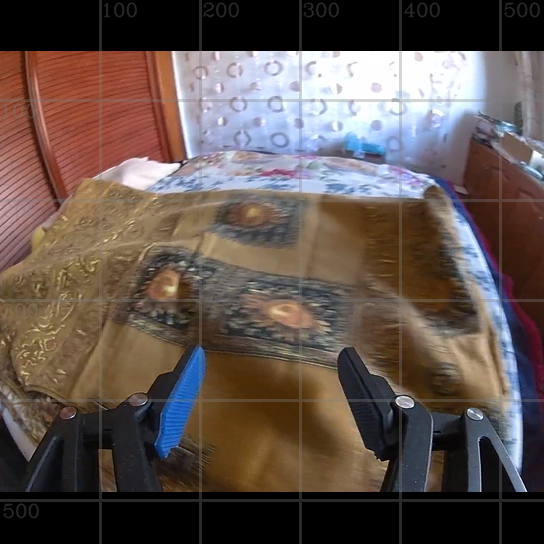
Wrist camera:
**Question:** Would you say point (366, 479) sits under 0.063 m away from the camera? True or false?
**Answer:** False.

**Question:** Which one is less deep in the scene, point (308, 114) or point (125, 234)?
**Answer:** Point (125, 234).

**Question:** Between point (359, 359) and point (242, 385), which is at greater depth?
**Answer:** Point (242, 385).

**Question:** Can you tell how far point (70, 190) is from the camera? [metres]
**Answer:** 0.728 m.

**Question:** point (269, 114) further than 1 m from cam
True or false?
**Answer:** True.

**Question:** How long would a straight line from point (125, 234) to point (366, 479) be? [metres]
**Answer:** 0.337 m.

